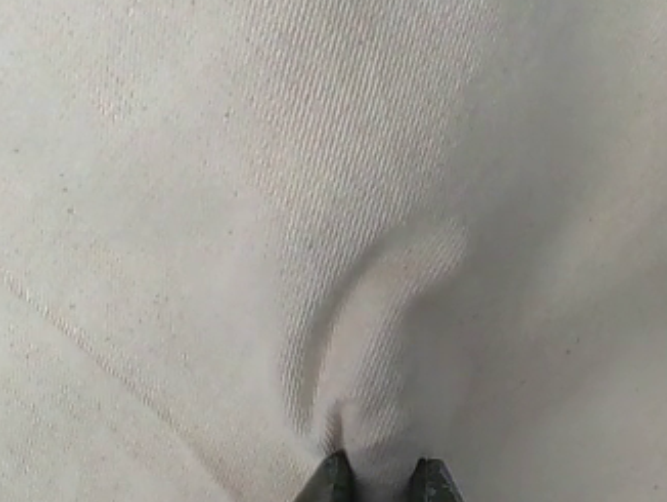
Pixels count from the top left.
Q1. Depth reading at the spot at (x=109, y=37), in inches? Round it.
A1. 7 inches

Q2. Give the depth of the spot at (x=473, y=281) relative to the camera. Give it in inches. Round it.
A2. 6 inches

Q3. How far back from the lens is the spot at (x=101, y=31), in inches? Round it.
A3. 7 inches

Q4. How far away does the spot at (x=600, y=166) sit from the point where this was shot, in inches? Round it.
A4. 6 inches

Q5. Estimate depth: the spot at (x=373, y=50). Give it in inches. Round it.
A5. 6 inches

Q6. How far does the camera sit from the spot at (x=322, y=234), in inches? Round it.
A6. 6 inches

